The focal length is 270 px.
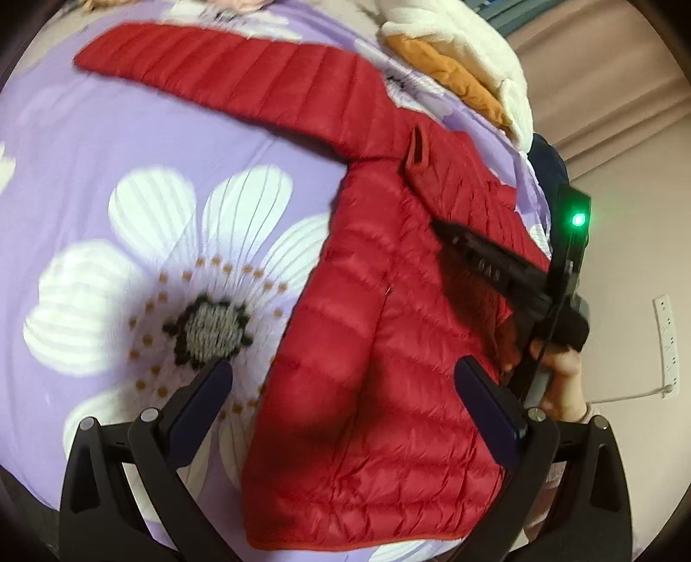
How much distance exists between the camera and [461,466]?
0.519ft

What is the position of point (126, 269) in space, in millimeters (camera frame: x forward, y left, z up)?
(112, 125, 8)

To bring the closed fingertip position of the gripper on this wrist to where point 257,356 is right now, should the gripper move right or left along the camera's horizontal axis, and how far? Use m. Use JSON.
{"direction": "left", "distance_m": 0.051}

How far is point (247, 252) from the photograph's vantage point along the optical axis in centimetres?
15.9

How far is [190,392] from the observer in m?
0.075

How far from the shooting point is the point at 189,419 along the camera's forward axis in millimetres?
67

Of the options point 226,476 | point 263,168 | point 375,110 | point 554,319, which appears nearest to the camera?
point 226,476

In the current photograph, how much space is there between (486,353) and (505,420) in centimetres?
17.7

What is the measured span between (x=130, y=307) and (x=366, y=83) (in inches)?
11.06

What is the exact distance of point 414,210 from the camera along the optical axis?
23.0 centimetres

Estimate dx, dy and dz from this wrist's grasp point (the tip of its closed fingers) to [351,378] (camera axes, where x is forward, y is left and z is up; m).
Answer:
(0.018, -0.003, -0.020)

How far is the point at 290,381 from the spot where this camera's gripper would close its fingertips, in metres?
0.035

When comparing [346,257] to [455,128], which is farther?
[455,128]

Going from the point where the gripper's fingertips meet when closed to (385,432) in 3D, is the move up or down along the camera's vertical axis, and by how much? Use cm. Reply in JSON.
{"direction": "down", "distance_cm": 5.5}

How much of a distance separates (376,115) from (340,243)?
0.150m

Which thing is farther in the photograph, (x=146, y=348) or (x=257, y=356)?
(x=257, y=356)

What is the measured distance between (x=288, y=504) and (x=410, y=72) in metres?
0.575

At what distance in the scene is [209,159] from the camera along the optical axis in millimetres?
160

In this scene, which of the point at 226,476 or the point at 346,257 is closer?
the point at 226,476

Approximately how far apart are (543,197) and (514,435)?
2.164 ft

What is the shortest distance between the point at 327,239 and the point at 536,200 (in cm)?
59.5

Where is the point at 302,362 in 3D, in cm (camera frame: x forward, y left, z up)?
(14.1, 2.4, -4.3)

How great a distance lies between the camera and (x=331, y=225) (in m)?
0.196

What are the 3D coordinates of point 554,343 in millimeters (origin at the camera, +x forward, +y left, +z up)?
(160, -166, -48)

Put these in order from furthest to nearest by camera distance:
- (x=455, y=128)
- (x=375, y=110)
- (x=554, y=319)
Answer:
1. (x=455, y=128)
2. (x=375, y=110)
3. (x=554, y=319)

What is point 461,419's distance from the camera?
6.87 inches

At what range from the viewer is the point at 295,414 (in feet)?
0.409
